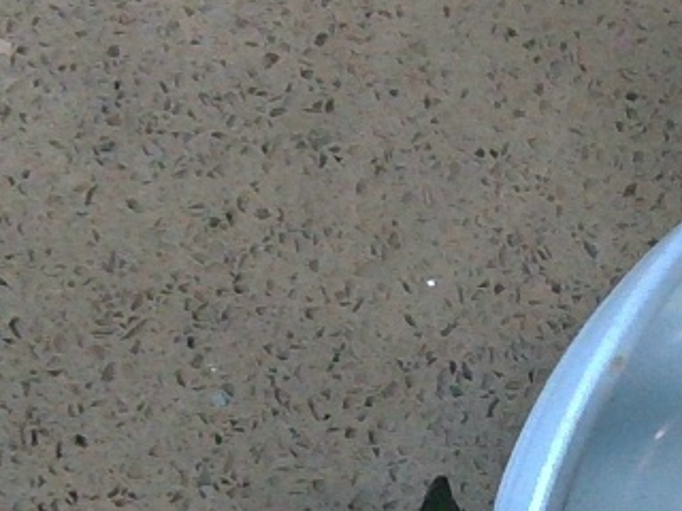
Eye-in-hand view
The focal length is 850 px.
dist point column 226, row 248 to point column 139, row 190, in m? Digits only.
0.020

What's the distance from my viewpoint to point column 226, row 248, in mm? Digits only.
164

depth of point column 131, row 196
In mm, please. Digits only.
166

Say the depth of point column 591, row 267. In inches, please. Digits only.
6.6

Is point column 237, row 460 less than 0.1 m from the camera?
No

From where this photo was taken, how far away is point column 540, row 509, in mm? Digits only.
72

